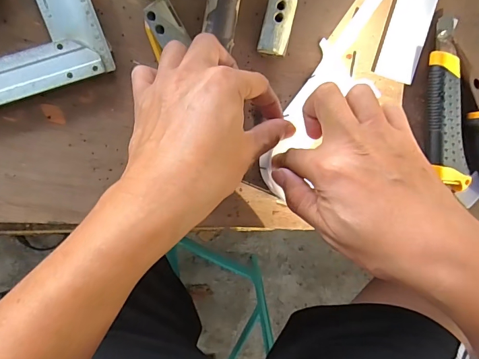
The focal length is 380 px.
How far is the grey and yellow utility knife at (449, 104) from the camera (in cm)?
36.7
